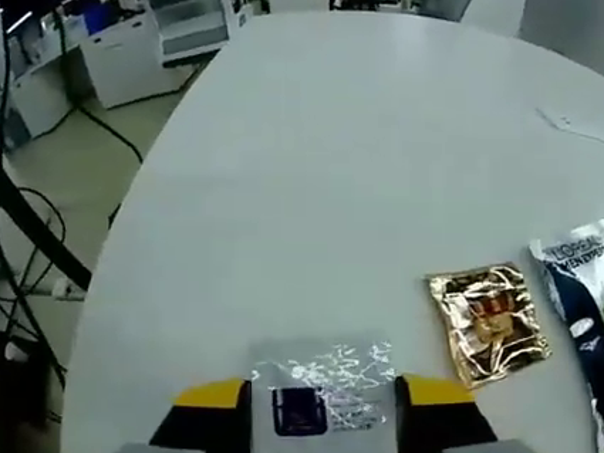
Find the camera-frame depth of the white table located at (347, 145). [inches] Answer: approx. 8.9 inches
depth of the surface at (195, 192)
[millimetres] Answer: approx. 204 millimetres
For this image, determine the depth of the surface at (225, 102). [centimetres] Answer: approx. 29.3 centimetres
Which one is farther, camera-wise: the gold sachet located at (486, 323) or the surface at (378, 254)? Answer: the surface at (378, 254)
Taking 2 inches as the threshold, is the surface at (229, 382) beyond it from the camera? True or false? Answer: true
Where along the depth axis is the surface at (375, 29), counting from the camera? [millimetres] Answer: approx. 490 millimetres
